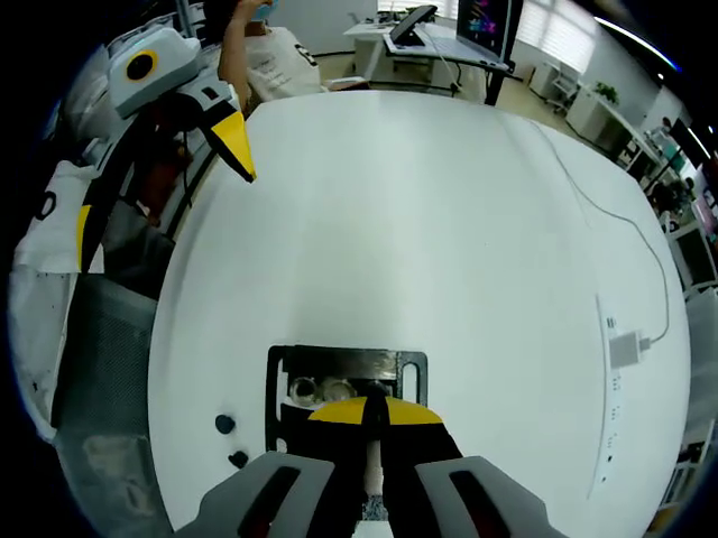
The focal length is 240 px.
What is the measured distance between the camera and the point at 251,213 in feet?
0.825

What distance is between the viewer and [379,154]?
0.939 feet

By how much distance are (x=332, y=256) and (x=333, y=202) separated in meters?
0.070

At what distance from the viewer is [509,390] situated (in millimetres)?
179

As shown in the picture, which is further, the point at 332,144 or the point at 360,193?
the point at 332,144

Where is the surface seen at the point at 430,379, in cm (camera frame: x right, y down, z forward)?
(5.0, 8.0, 18.6)

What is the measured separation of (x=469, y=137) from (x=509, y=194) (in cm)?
13.1

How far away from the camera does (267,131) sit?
12.68 inches

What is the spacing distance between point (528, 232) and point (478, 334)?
153 mm

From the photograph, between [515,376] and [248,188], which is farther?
[248,188]

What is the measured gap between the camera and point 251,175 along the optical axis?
112 mm

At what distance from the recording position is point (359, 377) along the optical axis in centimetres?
14.7

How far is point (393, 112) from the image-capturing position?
33.4cm

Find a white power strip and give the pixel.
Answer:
(622, 349)

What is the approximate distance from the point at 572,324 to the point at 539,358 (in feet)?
0.231

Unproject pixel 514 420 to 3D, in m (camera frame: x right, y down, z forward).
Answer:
(0.135, 0.128, 0.168)

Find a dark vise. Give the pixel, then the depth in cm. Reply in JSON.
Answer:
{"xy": [277, 386], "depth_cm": 18.1}

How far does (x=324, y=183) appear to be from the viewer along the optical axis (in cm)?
26.6

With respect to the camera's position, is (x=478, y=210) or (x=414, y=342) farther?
(x=478, y=210)
